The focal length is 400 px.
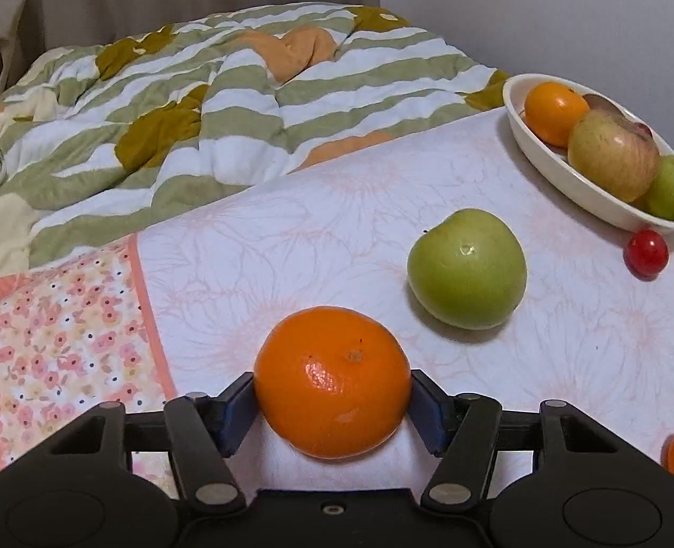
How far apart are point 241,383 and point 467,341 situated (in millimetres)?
110

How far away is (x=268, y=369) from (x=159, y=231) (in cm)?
13.3

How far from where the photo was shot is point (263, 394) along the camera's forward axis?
12.9cm

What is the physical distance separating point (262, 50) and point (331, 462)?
745mm

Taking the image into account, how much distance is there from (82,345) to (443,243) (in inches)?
7.13

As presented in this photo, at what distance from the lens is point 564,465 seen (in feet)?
0.21

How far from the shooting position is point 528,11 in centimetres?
72.0

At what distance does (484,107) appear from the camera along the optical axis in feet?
1.78

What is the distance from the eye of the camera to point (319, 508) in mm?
59

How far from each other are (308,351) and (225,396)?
0.101 ft

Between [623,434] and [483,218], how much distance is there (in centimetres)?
13.6

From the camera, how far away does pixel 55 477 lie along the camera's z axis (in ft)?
0.18

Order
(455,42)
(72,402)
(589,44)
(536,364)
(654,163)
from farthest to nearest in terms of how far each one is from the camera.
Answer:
1. (455,42)
2. (589,44)
3. (654,163)
4. (536,364)
5. (72,402)

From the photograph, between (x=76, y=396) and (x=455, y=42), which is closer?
(x=76, y=396)

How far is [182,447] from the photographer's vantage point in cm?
7.7

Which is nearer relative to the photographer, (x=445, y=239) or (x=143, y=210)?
(x=445, y=239)

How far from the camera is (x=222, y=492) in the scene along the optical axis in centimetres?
6.1

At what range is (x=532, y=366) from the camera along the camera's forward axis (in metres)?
0.18

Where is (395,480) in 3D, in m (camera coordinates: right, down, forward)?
(0.024, 0.084, 0.145)

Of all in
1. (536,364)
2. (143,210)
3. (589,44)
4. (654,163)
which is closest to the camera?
(536,364)

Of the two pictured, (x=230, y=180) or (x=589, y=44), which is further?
(x=589, y=44)

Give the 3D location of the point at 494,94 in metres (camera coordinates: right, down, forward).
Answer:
(0.250, -0.287, 0.552)

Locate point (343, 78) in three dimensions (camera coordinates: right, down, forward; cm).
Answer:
(1.3, -38.0, 70.6)
